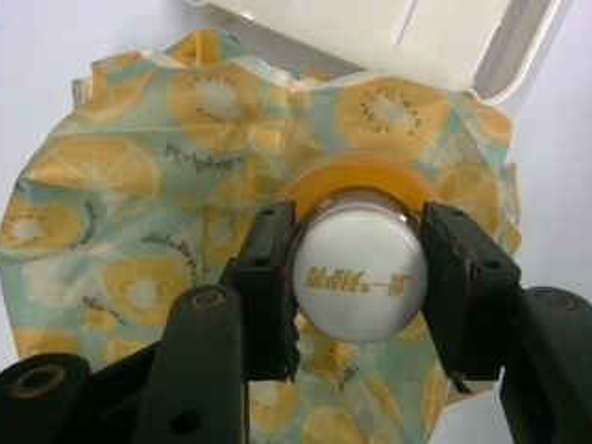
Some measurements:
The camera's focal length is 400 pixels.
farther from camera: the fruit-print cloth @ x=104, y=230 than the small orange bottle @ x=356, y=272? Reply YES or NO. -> YES
